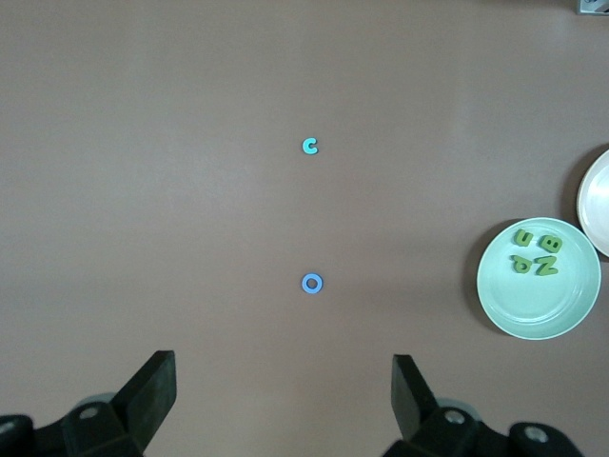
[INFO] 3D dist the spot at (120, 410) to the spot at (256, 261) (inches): 19.5
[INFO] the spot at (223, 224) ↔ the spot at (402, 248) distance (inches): 11.7
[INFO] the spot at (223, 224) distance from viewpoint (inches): 23.7
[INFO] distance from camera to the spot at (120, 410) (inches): 4.4
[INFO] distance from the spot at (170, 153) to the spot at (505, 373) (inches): 26.4
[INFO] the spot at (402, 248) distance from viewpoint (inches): 23.9
